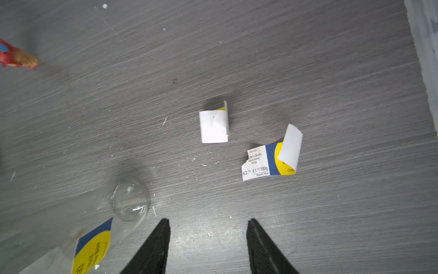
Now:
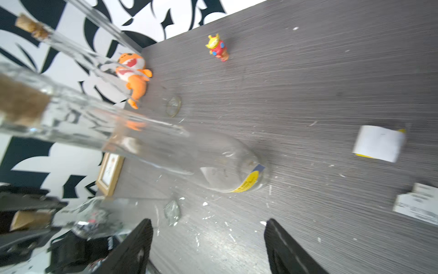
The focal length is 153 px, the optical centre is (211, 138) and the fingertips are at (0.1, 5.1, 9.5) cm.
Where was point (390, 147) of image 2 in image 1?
[221, 127]
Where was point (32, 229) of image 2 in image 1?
out of view
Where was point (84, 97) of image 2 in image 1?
out of view
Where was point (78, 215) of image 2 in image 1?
out of view
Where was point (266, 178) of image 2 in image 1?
[145, 202]
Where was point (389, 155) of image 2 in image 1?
[223, 135]
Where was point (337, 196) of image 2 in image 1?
[207, 187]
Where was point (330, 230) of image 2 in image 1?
[213, 221]
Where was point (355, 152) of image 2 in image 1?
[202, 142]
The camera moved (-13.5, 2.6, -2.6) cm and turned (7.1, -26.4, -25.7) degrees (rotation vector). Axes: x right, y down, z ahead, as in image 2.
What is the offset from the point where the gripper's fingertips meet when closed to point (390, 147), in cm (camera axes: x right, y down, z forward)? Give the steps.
Match in image 1: (221, 127)
Lens distortion: small
With the camera's turn undone = (221, 127) rotated by (-7.1, 26.4, 25.7) degrees = (297, 169)
Disparity in x = 297 − 390 = -93 px
Pixels from centre = 297 − 211 = 86 px
Depth = (focal length × move right − pixels from centre × move ahead) / disparity = (153 × (-13.5) − 86 × (-2.6)) / (-93) = (-2065.5 − (-223.6)) / (-93) = -1841.9 / (-93) = 19.8 cm
Right of the camera = (x − centre x) × depth / focal length = (390 − 211) × 19.8 / 153 = 23.2 cm
Down from the camera = (y − centre y) × depth / focal length = (147 − 138) × 19.8 / 153 = 1.2 cm
Offset = (right, down, depth) − fingertips = (23.2, 1.2, 19.8) − (0.1, 5.1, 9.5) = (23.1, -3.9, 10.3) cm
Between the fingers? no
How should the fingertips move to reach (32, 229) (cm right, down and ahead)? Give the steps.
Match in image 1: out of view, so can't triangulate
Depth ≈ 20.2 cm
Right of the camera ≈ -23.6 cm
Down from the camera ≈ 11.3 cm
Offset = (right, down, depth) − fingertips = (-23.6, 11.3, 20.2) − (0.1, 5.1, 9.5) = (-23.7, 6.2, 10.7) cm
Between the fingers? no
